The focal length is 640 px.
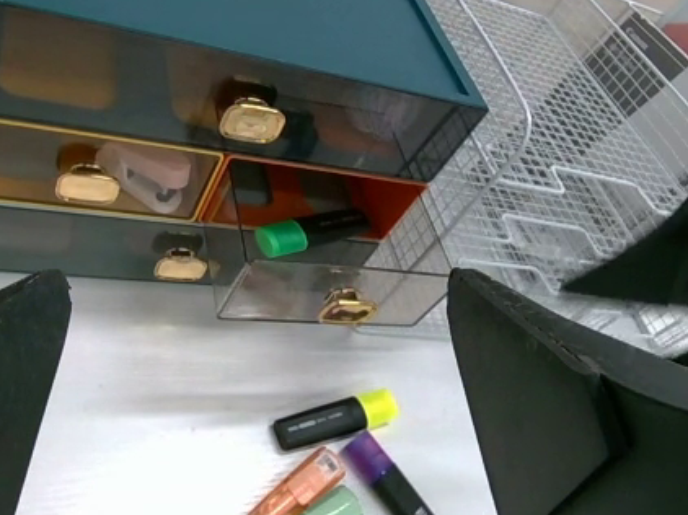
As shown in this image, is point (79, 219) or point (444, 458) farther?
point (444, 458)

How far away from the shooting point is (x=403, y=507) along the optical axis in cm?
48.1

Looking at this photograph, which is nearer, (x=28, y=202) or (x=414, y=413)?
(x=28, y=202)

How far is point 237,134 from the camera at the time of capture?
379 millimetres

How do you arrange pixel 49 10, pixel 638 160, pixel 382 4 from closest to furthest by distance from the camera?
1. pixel 49 10
2. pixel 382 4
3. pixel 638 160

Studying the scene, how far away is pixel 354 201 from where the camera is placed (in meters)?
0.543

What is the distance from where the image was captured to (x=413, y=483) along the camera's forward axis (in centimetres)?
51.3

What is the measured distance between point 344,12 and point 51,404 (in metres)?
0.335

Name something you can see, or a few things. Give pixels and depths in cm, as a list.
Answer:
- green-capped marker (307, 233): 47.6 cm

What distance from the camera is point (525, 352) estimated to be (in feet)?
0.355

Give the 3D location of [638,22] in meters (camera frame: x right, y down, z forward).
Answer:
(0.307, -0.247, 0.681)

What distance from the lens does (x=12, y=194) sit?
1.273 ft

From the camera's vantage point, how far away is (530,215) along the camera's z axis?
29.10 inches

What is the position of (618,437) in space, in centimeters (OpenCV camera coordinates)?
(3.2, 2.1, 8.1)

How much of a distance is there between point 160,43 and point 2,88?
0.297 ft

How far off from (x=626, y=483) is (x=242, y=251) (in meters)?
0.429

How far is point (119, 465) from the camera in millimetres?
414

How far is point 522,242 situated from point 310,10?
40.0 centimetres
